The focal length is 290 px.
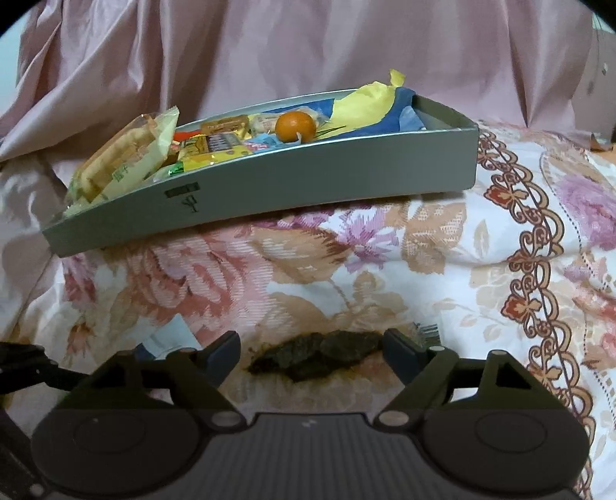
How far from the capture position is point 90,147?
0.292 meters

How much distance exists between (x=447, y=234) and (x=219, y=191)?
5.17 inches

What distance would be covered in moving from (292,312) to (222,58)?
424 millimetres

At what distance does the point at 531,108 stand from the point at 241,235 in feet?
1.751

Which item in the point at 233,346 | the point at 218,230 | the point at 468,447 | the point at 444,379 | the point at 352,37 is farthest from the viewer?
the point at 352,37

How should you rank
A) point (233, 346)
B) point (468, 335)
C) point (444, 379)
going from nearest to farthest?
point (444, 379), point (233, 346), point (468, 335)

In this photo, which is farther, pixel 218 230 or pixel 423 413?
pixel 218 230

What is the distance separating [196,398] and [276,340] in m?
0.116

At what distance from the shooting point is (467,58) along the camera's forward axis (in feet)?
1.068

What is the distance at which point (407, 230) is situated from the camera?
6.10 inches

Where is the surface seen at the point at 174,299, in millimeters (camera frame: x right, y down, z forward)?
(-109, 26, 208)

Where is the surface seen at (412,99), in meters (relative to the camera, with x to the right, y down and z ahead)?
(0.094, -0.157, 0.220)

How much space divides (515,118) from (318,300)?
0.492m

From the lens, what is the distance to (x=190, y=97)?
36.9cm

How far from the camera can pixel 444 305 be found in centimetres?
16.9

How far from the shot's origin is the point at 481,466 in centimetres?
3.6

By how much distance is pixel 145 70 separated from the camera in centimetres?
27.8

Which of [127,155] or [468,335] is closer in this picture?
[468,335]

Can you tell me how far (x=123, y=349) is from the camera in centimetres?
19.7

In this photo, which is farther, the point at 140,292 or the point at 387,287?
the point at 140,292

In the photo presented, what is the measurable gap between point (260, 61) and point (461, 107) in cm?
34.0

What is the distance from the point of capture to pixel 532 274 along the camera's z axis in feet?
0.523

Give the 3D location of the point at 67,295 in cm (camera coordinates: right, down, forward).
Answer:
(-27.7, 3.1, 23.3)
